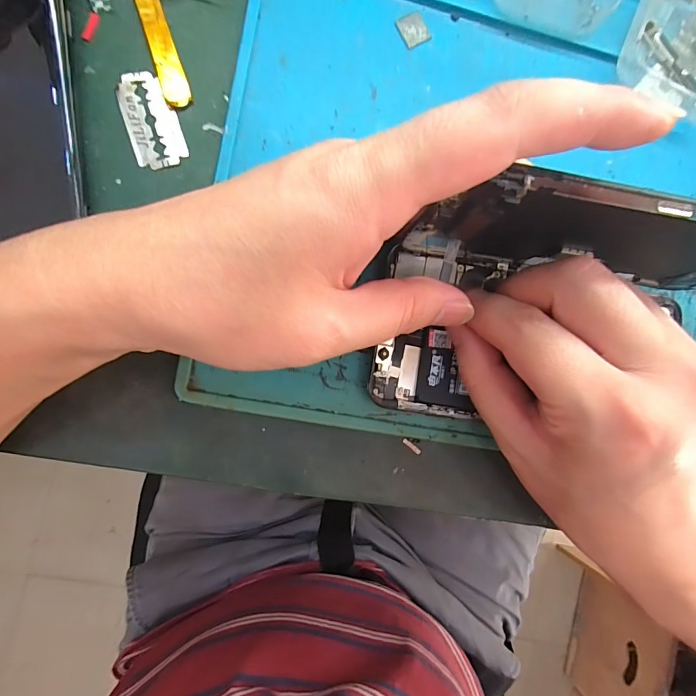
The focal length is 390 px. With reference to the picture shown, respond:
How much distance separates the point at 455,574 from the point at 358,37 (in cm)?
45.3

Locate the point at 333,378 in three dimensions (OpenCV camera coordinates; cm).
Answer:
(-0.6, 1.5, 18.2)

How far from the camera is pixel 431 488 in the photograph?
18.9cm

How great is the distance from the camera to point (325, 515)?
39.0 cm

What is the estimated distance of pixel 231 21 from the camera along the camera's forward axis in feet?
0.601

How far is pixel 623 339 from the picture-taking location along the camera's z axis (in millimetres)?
126

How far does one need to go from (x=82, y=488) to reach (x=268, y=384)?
38.19 inches

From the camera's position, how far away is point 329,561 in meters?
0.348

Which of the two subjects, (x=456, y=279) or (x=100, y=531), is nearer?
(x=456, y=279)

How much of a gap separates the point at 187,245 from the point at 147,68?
0.428ft

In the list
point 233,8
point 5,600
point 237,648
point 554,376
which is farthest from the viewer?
point 5,600

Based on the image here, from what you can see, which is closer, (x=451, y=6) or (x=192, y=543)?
(x=451, y=6)

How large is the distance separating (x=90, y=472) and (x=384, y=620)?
86.7 centimetres

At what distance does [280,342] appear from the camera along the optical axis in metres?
0.116

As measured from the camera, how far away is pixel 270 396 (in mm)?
177

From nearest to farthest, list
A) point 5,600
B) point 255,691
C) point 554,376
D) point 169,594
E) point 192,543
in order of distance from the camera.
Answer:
1. point 554,376
2. point 255,691
3. point 169,594
4. point 192,543
5. point 5,600

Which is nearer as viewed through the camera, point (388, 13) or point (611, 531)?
point (611, 531)

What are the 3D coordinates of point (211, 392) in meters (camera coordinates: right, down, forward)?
(-0.060, 0.020, 0.174)

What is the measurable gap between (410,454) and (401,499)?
0.022m

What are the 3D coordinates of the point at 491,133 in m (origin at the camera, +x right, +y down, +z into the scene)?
(0.035, -0.052, 0.096)

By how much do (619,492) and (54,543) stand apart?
1.121 metres

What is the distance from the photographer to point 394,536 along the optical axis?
0.423m

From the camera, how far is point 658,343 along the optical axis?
0.123 m
